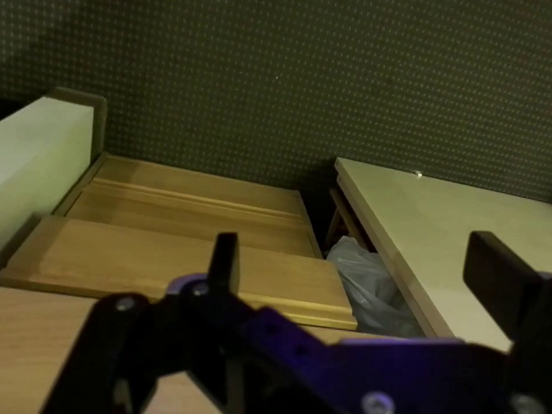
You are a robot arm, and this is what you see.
Give me the range from the camera to the spot at (x=441, y=179).
Answer:
4.9 ft
Give the depth of the grey plastic bag at (x=372, y=287) relative to the camera.
Answer:
3.2 ft
Find the distance between the spot at (x=264, y=161) and the camera.
Answer:
4.6 ft
how much further back is the spot at (x=150, y=30) compared to the spot at (x=244, y=374)
Answer:
3.6 ft
